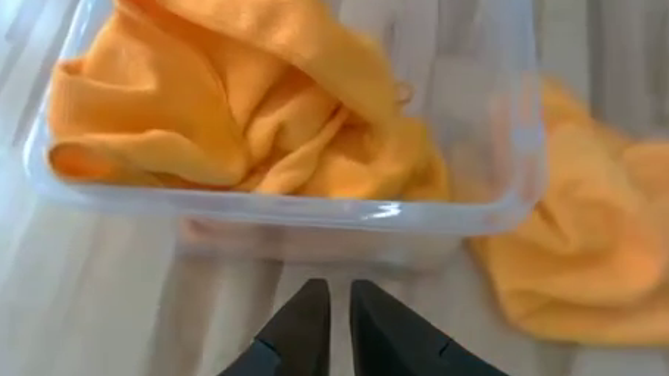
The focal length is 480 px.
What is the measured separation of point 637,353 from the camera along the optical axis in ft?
1.059

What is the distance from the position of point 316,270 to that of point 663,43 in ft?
1.165

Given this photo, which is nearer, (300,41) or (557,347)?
(300,41)

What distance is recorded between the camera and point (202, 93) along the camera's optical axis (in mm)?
261

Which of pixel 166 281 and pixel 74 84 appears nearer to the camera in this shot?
pixel 74 84

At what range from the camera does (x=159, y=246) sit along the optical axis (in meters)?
0.368

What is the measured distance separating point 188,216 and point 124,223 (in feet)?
0.620

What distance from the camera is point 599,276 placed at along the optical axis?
0.317 meters

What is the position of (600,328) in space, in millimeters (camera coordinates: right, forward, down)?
(176, 321, 93)

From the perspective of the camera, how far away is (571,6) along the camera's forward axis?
455 mm

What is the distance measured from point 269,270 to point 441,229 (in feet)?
0.584

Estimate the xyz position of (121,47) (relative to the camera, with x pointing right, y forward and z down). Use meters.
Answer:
(-0.116, 0.255, -0.076)

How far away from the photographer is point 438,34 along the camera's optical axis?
0.449m

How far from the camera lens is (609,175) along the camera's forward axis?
1.085ft

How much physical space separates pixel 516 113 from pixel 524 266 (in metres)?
0.129

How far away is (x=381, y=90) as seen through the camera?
0.850 feet

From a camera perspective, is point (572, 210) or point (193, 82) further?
point (572, 210)
